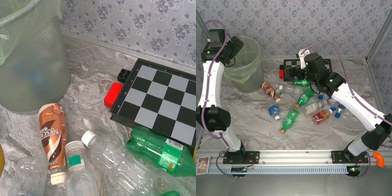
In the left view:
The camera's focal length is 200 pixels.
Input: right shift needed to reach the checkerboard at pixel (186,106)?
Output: yes
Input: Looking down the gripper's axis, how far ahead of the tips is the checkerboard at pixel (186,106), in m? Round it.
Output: 0.29 metres along the approach axis.
